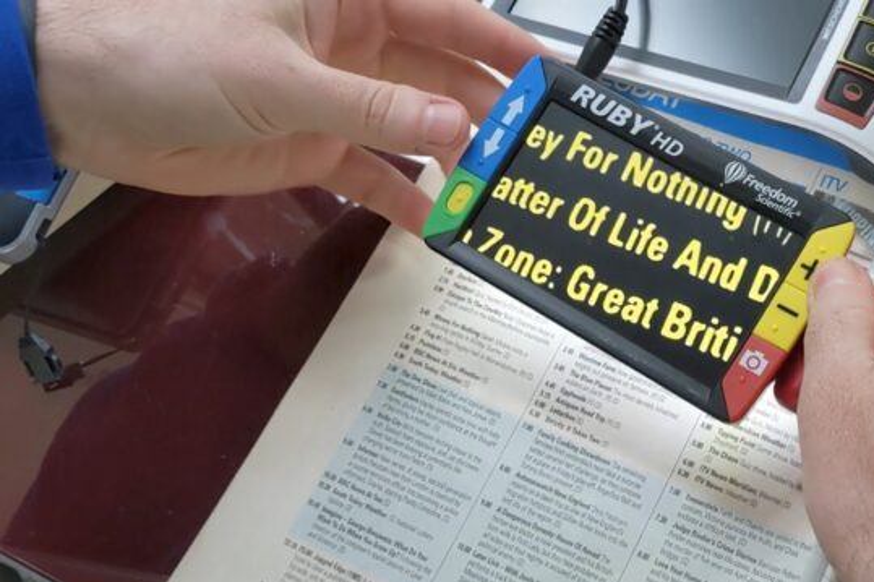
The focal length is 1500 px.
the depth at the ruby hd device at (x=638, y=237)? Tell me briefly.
About 0.495 m from the camera.
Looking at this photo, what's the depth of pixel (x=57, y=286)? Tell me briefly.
Roughly 0.596 m.
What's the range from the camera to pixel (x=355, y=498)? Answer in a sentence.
Its depth is about 0.546 m.
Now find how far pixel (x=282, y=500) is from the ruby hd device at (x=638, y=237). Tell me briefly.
Close to 0.167 m.
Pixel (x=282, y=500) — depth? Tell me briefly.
About 0.549 m.
